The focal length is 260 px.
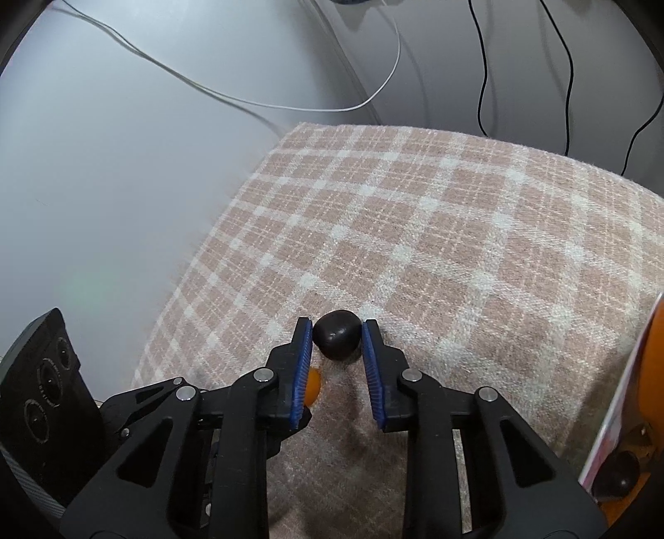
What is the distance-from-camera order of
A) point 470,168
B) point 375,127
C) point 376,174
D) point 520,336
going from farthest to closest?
point 375,127, point 376,174, point 470,168, point 520,336

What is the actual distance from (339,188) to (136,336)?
0.28m

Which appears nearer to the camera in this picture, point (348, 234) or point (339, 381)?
point (339, 381)

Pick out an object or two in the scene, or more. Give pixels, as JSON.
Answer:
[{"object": "container", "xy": [618, 415]}]

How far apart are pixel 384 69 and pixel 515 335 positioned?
398mm

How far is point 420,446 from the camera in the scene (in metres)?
0.05

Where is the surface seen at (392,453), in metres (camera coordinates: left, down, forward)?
(-0.028, 0.091, 0.094)

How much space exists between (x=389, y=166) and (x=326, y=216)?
0.205 feet

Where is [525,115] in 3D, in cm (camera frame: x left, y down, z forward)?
(-26.5, -20.3, 23.4)

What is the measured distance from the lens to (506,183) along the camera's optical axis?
0.419 ft

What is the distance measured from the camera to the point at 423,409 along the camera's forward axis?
0.06 meters

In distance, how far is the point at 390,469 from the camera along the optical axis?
0.09m

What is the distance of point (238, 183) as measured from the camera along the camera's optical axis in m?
0.28

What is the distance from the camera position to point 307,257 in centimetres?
17.6

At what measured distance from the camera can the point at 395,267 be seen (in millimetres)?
142

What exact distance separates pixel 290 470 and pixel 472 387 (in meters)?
0.11

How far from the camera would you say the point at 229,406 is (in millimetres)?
61

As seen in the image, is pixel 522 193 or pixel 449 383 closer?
pixel 449 383
